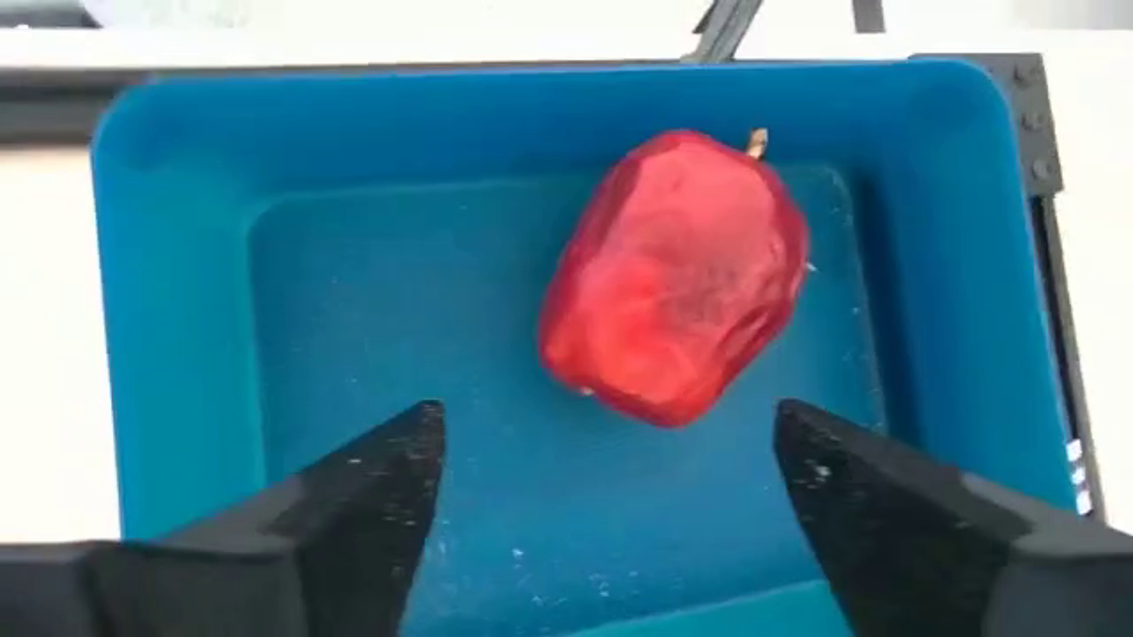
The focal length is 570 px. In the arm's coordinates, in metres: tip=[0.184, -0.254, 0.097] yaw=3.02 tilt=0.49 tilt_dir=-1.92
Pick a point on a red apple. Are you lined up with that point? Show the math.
Red apple: at (673, 273)
Going straight down, the gripper lands at: (556, 402)
Error right in the image ≈ 0.025 m
Error up in the image ≈ 0.037 m
Image right, in the arm's axes = (cos(yaw), sin(yaw)) = (cos(3.02), sin(3.02)) = (-0.993, 0.121)
Image up, in the arm's axes = (-sin(yaw), cos(yaw)) = (-0.121, -0.993)
Move = error right × image right + error up × image up = 0.025 × (-0.993, 0.121) + 0.037 × (-0.121, -0.993) = (-0.029, -0.034) m
Target = tip + move = (0.184, -0.254) + (-0.029, -0.034) = (0.155, -0.288) m
Length of the move = √((-0.029)² + (-0.034)²) = 0.045 m
Lined up (within 0.02 m)? 0.045 ≥ 0.02, so no
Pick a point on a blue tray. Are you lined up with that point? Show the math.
Blue tray: at (197, 337)
Going straight down, the gripper lands at: (556, 402)
Error right in the image ≈ -0.115 m
Error up in the image ≈ 0.021 m
Image right, in the arm's axes = (cos(yaw), sin(yaw)) = (cos(3.02), sin(3.02)) = (-0.993, 0.121)
Image up, in the arm's axes = (-sin(yaw), cos(yaw)) = (-0.121, -0.993)
Move = error right × image right + error up × image up = -0.115 × (-0.993, 0.121) + 0.021 × (-0.121, -0.993) = (0.112, -0.035) m
Target = tip + move = (0.184, -0.254) + (0.112, -0.035) = (0.296, -0.289) m
Length of the move = √(0.112² + (-0.035)²) = 0.117 m
Lined up (within 0.02 m)? 0.117 ≥ 0.02, so no
